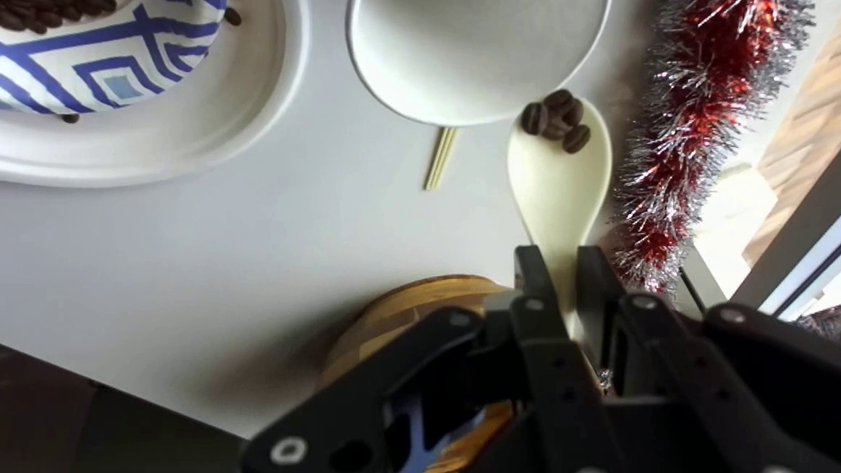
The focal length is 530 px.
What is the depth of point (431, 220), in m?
0.468
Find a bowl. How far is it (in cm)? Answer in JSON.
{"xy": [104, 61], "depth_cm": 24.9}
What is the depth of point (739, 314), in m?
0.118
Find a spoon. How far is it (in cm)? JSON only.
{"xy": [558, 181], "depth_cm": 17.4}
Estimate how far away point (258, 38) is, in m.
0.277
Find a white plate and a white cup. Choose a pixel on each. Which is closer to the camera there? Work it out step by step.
White plate: pixel (159, 139), depth ≈ 30.7 cm
White cup: pixel (478, 23), depth ≈ 23.0 cm
Depths: 23.0 < 30.7
Closer: white cup
